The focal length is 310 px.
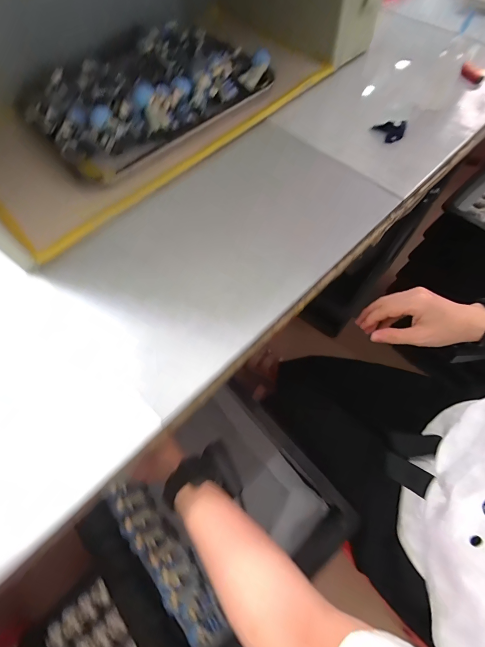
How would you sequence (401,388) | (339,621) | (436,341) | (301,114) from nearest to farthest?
(339,621) → (436,341) → (301,114) → (401,388)

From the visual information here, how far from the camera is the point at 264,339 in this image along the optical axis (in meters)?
0.342

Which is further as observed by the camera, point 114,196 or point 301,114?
point 301,114

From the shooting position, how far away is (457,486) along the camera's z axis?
26.6 cm

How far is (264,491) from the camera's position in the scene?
516 millimetres

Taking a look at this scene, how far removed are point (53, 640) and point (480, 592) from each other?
862mm

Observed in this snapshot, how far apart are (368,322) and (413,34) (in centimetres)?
63.4

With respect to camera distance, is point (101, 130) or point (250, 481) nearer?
point (101, 130)

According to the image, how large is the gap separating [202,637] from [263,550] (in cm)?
26.4

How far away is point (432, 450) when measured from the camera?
1.320 feet

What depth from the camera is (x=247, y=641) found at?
252 millimetres

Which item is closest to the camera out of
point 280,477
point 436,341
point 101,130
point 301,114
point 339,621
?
point 339,621

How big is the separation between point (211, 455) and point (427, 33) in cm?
84.3

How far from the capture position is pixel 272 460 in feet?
1.751

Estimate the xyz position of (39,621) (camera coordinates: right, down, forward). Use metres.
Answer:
(-0.449, 0.658, 0.684)

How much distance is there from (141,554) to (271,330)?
41.4 cm

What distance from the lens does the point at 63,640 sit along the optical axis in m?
0.641

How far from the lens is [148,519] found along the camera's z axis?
49.0cm

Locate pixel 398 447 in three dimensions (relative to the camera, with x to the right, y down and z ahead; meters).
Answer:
(0.219, 0.173, 0.435)

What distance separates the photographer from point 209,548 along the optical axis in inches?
11.65

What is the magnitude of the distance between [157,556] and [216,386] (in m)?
0.335

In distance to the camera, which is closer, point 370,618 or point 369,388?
point 370,618

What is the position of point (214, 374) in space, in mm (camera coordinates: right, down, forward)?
(-30, 53, 324)
